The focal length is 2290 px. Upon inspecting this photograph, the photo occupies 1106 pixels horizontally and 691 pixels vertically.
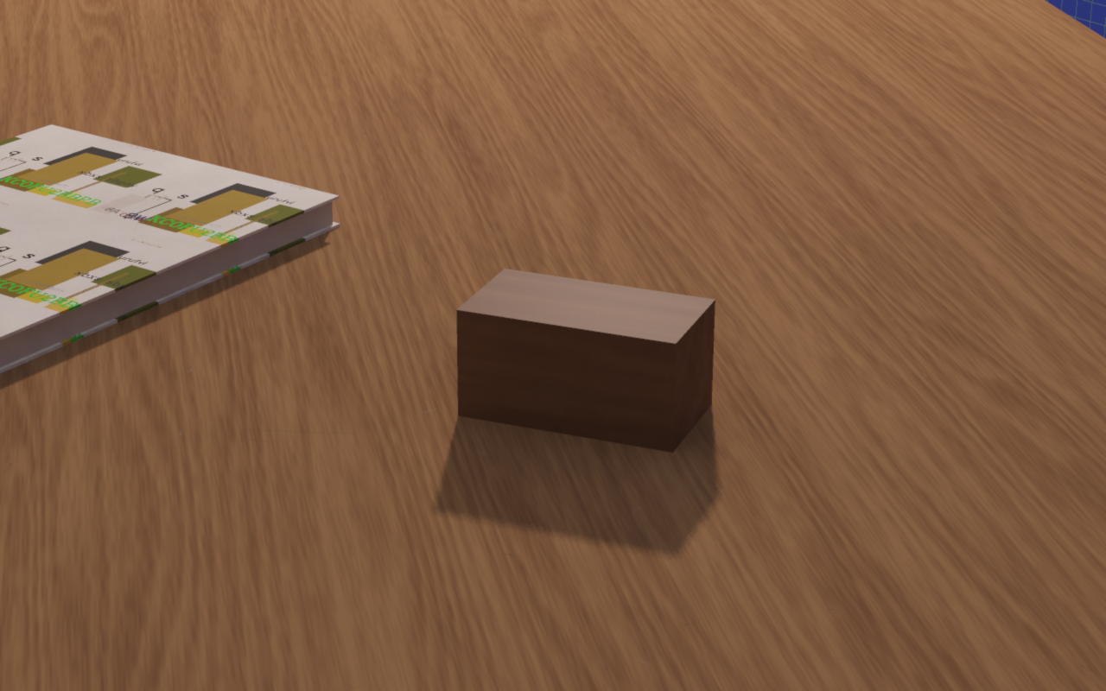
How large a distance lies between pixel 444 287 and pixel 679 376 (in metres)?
0.141

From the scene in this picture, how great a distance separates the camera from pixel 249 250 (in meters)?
0.764

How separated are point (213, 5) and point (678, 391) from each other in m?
0.520

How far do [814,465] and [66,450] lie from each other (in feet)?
0.674

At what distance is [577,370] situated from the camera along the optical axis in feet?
2.079

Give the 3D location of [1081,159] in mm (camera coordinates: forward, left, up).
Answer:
(871, -201, 71)

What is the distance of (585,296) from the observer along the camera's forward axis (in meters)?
0.650

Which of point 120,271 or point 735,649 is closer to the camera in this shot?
point 735,649

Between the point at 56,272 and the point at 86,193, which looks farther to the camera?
the point at 86,193

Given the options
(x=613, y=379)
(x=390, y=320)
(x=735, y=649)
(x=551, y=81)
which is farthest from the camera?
(x=551, y=81)

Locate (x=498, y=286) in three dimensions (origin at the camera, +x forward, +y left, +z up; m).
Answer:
(0.658, 0.016, 0.017)

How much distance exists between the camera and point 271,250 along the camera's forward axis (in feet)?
2.538

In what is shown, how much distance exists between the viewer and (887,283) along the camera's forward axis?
75.0 centimetres

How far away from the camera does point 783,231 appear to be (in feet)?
2.613

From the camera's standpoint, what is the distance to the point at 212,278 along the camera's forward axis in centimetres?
75.0

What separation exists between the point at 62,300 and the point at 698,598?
0.249 metres

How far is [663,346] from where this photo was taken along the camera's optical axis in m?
0.621
